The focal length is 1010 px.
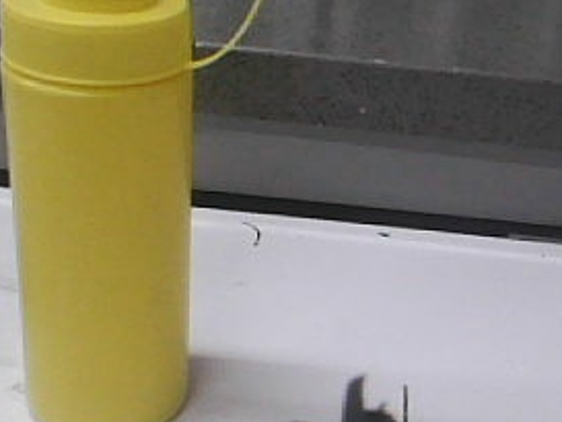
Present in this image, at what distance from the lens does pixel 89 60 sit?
1.049 ft

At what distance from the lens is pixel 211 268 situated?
0.516 m

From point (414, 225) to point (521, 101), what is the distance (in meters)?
0.099

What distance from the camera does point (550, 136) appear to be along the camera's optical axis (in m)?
0.525

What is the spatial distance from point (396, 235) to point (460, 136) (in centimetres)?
6.7

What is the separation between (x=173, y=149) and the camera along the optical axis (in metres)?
0.350

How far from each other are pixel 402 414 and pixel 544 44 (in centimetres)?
25.0

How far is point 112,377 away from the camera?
0.377 m

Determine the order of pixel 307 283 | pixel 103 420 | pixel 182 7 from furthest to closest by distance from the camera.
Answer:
pixel 307 283, pixel 103 420, pixel 182 7

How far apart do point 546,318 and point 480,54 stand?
14.7 centimetres

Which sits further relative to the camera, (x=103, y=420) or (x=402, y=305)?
(x=402, y=305)

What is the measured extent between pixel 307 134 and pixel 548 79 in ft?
0.428

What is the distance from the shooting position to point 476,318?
1.604ft

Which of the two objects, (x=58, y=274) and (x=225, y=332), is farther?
(x=225, y=332)

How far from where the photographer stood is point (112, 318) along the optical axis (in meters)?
0.365

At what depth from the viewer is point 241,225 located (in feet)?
1.842

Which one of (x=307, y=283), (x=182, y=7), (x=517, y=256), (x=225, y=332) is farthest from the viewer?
(x=517, y=256)

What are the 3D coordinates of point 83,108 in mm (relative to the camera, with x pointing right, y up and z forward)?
(-63, 33, 326)

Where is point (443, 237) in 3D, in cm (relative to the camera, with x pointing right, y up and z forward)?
(9.0, -1.5, 56.0)

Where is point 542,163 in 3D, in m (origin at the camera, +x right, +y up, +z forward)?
(0.142, 0.026, 0.547)

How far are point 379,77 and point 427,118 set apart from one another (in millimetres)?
34

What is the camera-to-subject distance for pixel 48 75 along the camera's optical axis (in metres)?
0.323

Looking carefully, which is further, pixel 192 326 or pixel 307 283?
pixel 307 283
